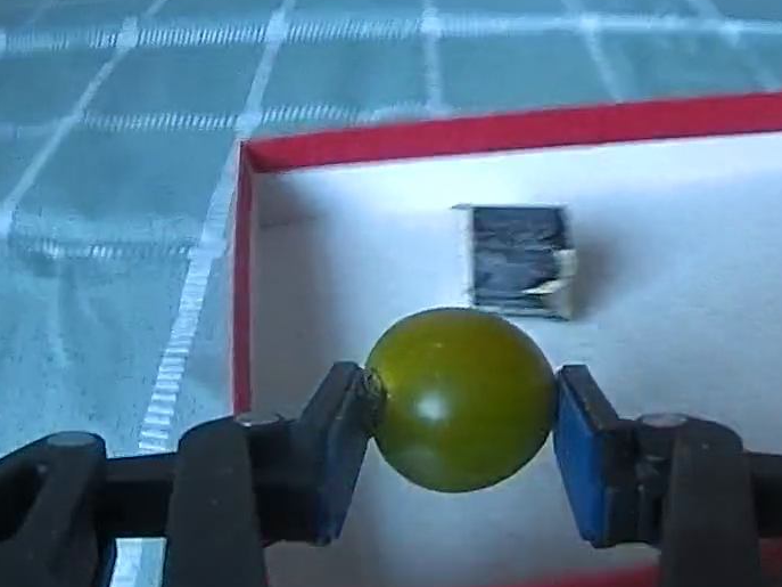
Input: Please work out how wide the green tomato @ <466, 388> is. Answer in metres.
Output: around 0.028m
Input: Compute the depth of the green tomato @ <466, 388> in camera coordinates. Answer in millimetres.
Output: around 131mm
